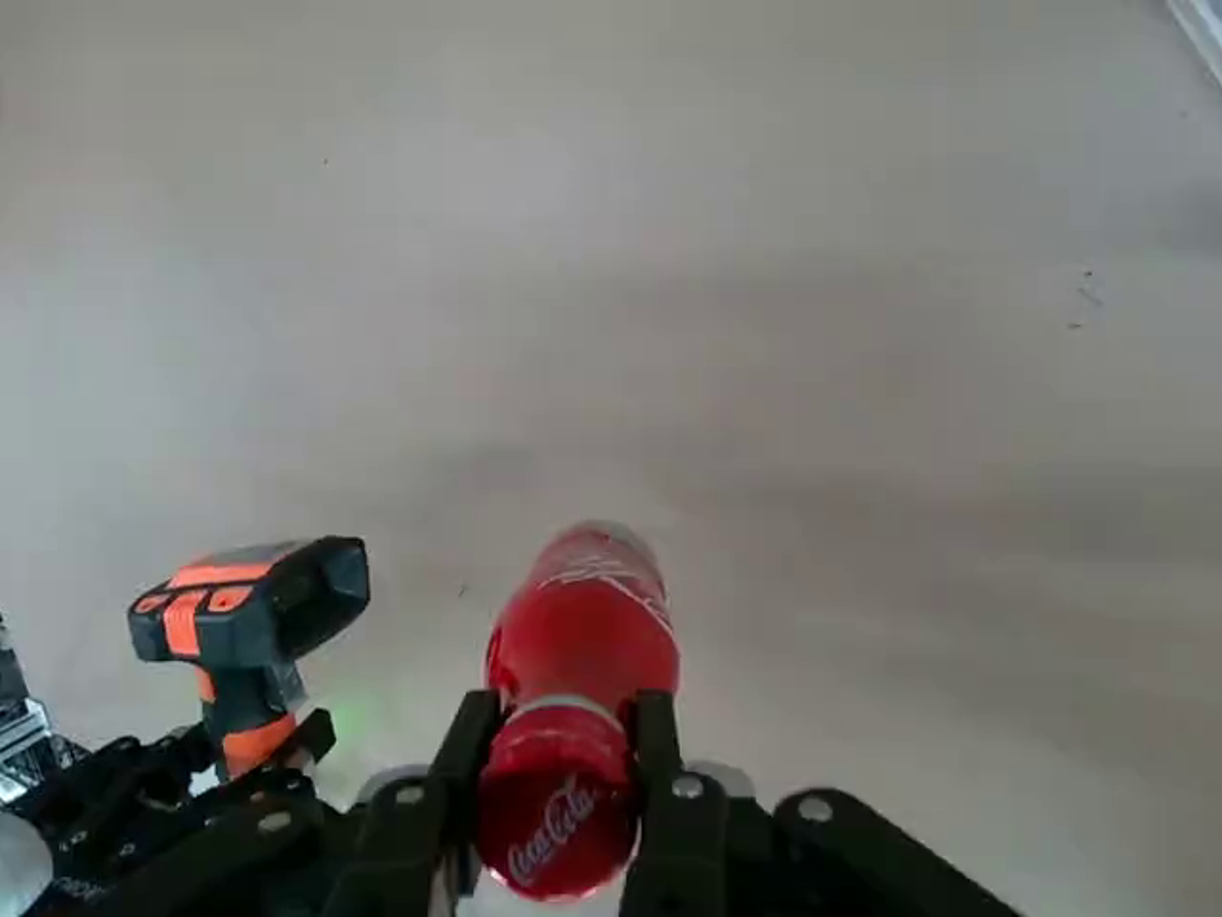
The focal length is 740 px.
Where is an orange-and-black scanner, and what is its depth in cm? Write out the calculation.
Location: (239, 612)
Endpoints: (199, 680), (367, 565)
Apparent span = √((367 - 199)² + (680 - 565)²) = 204 px
Physical span ≈ 10.2 cm
Depth = focal length · physical span / apparent span = 740 · 10.2 / 204 = 37.0 cm
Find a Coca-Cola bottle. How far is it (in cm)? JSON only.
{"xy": [583, 639], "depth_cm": 14.8}
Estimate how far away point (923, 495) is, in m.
0.47
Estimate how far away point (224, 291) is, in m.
0.73
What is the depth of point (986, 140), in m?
0.40
